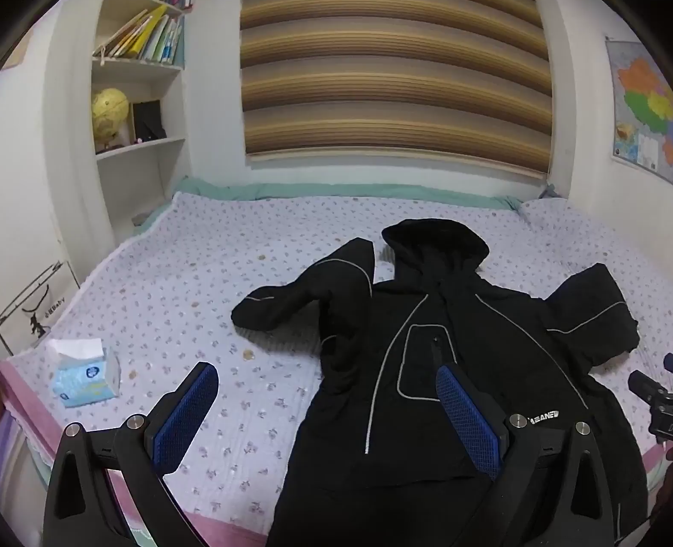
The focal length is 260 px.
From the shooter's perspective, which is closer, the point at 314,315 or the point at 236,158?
the point at 314,315

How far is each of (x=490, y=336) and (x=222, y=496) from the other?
0.552 meters

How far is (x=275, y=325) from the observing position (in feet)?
1.407

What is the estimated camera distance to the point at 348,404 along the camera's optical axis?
1.166 ft

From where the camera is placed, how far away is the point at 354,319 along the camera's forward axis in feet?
1.180

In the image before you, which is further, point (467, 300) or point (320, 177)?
point (320, 177)

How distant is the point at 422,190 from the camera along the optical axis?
106.6 cm

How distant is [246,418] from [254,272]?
39.9cm

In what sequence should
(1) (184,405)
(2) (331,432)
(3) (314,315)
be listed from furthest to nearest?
(3) (314,315) > (2) (331,432) > (1) (184,405)

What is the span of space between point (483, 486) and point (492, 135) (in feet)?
4.011

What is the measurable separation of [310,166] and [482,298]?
0.883 meters

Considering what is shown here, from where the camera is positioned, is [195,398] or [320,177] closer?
[195,398]

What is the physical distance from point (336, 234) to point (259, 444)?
64.4 centimetres

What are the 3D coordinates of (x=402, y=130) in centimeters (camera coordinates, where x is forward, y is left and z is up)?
(96.0, -27.8, 59.7)

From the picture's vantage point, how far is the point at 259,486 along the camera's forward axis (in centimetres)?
25.9

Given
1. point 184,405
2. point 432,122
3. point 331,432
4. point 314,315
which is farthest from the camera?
point 432,122

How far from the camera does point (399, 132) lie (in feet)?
3.174

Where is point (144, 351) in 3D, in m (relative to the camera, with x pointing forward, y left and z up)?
(0.425, 0.399, -0.159)

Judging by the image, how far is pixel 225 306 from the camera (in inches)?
21.91

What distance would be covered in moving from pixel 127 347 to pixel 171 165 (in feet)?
3.657

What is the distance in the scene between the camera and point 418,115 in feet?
3.005

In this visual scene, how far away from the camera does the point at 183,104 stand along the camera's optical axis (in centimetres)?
95.7

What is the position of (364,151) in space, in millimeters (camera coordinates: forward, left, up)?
(1031, -119, 516)
